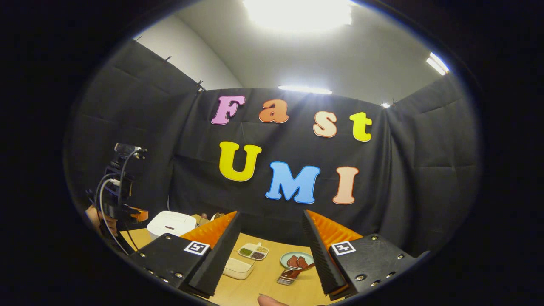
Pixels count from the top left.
Q: From the camera, how far is the spot at pixel <378, 187> (centimetres)? A rough figure will do. Write numbers in words.
A: Seventy-three centimetres
Q: Looking at this photo, what's the depth of the spot at pixel <205, 164> (centimetres)? A rough figure will do. Write numbers in words.
A: Ninety-six centimetres
Q: Find the depth of the spot at pixel <191, 105>. I need it in centimetres. A rough figure will do. Write numbers in words.
A: One hundred six centimetres
Q: Find the depth of the spot at pixel <206, 95>. I need it in centimetres. A rough figure will do. Write numbers in words.
A: One hundred ten centimetres
Q: In this picture, how far from the camera is the spot at pixel <166, 137> (centimetres)? A rough figure will do. Write numbers in words.
A: Ninety centimetres
Q: What distance separates the spot at pixel <235, 159> from the camera (centimetres)? A rough figure will do. Write numbers in words.
A: Ninety-six centimetres
